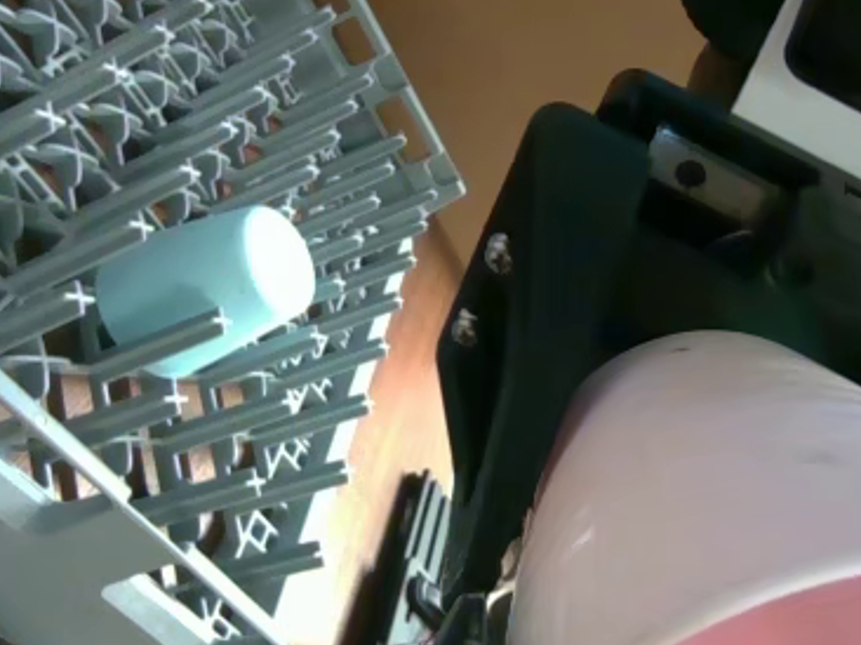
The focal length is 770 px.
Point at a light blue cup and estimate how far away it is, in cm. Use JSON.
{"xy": [224, 264], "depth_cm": 36.2}
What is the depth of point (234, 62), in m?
0.559
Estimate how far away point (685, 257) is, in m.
0.146
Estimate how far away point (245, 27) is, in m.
0.576
